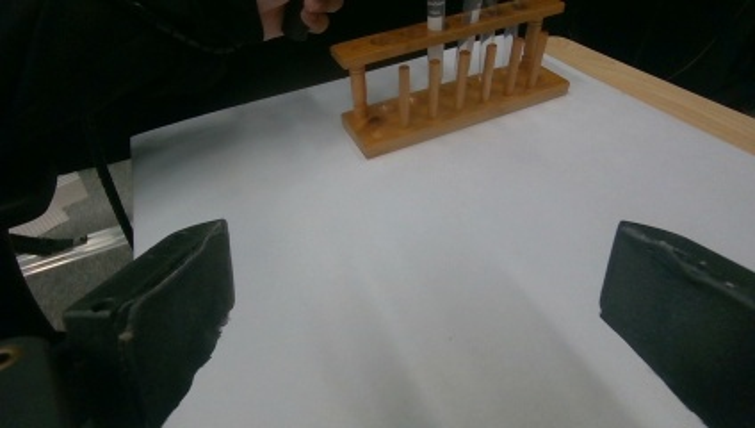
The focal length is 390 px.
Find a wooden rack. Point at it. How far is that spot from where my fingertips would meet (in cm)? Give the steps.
Where the fingertips would meet: at (407, 243), depth ≈ 11.2 cm
Wooden rack: at (392, 123), depth ≈ 37.6 cm
Forward = object depth − fingertip depth = 37.6 − 11.2 = 26.4 cm
Right of the fingertips ≈ 0.7 cm
Down from the fingertips ≈ -9.7 cm
Straight-line distance = √(forward² + right² + down²) = √(26.4² + 0.7² + (-9.7)²) = 28.1 cm
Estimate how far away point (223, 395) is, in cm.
21.9
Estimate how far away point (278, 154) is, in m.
0.379
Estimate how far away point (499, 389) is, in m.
0.210
